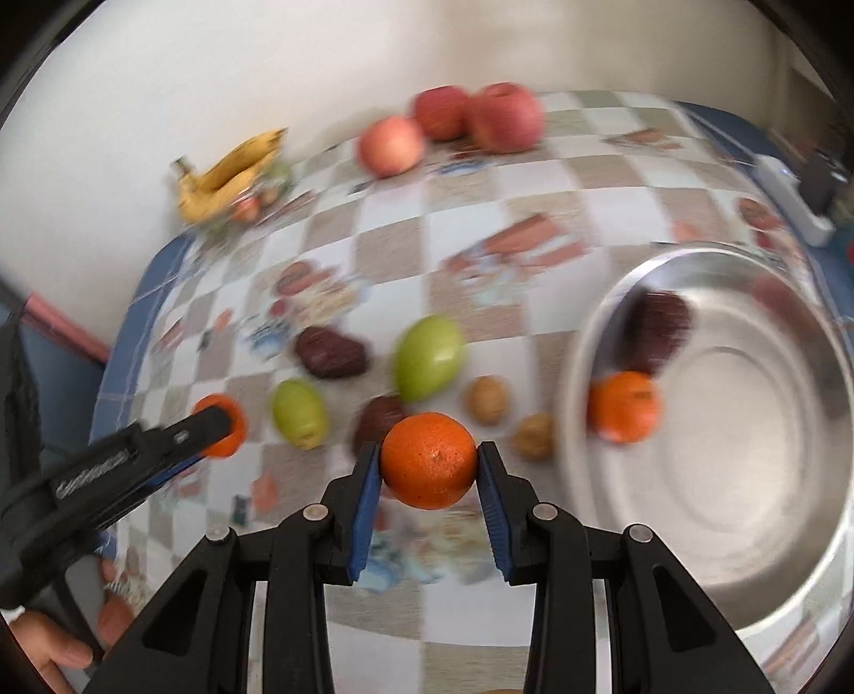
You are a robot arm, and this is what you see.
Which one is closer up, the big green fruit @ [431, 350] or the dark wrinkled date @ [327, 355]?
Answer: That would be the big green fruit.
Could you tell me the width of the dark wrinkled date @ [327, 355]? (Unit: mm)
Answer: Best guess: 32 mm.
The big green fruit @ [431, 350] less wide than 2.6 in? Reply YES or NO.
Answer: YES.
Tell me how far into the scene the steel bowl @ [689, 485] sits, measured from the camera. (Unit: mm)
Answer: 126 mm, roughly.
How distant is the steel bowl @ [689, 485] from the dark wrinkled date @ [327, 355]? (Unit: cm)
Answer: They're about 23.2 cm apart.
